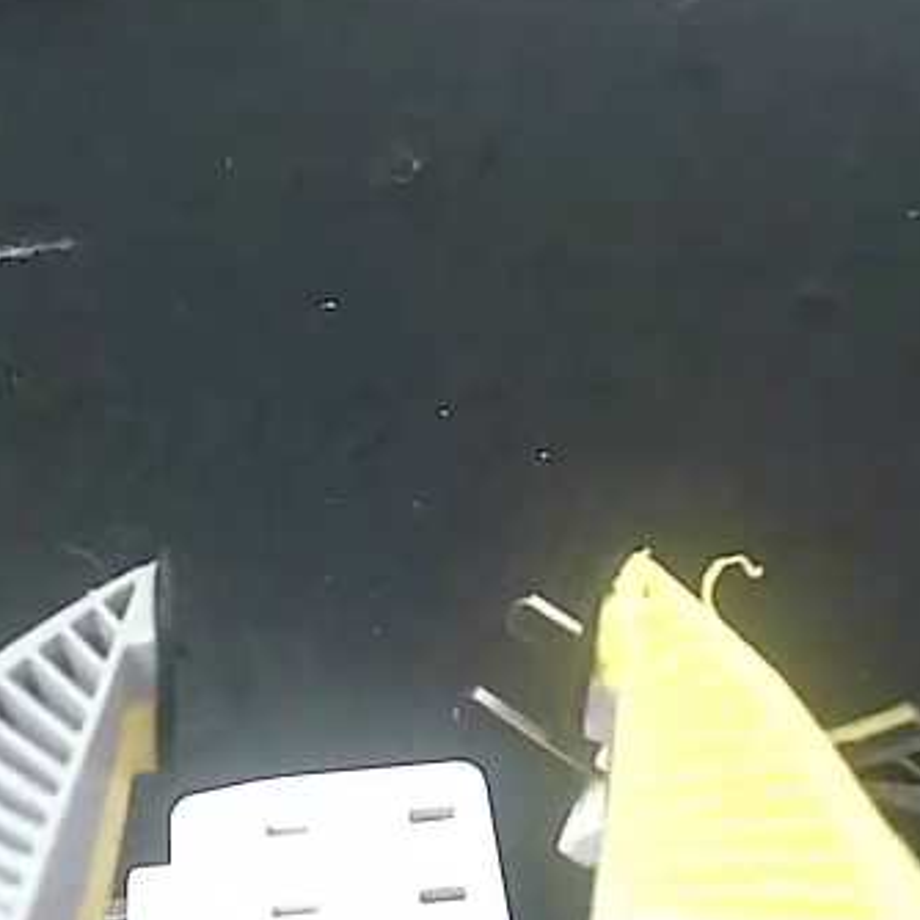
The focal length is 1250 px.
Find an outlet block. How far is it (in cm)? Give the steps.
Position in the image: (326, 885)
Endpoints: (126, 906), (502, 872)
Span in the image = √((502 - 126)² + (906 - 872)²) = 378 px
Actual span ≈ 5.6 cm
Depth = focal length × actual span / span in the image = 1250 × 5.6 / 378 = 18.5 cm
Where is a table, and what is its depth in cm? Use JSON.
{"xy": [274, 122], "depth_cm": 35.4}
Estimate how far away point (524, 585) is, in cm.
24.9
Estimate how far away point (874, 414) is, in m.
0.279
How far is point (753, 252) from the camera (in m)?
0.315
